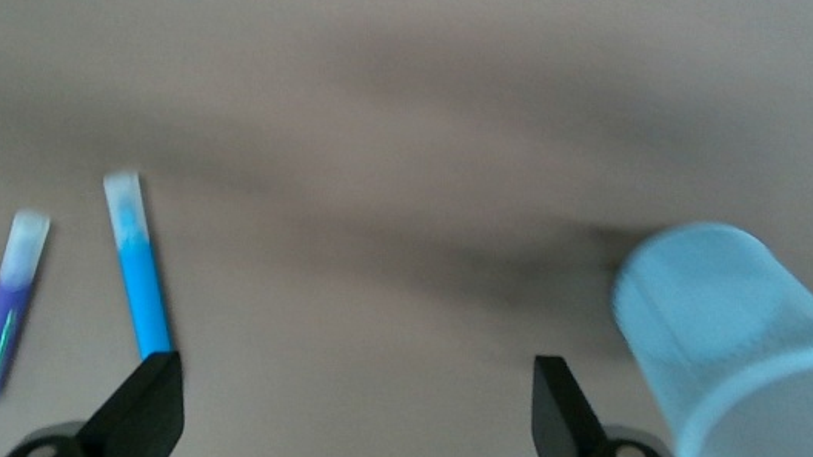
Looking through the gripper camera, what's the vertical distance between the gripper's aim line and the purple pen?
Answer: 0.7 cm up
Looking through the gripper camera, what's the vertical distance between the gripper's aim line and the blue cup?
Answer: 2.1 cm down
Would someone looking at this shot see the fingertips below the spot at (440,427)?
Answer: no
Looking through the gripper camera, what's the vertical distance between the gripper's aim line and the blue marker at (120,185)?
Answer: 3.1 cm up
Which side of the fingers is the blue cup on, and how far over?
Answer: 13.2 cm to the right
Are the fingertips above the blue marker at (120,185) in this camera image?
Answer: no
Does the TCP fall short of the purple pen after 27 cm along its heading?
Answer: no
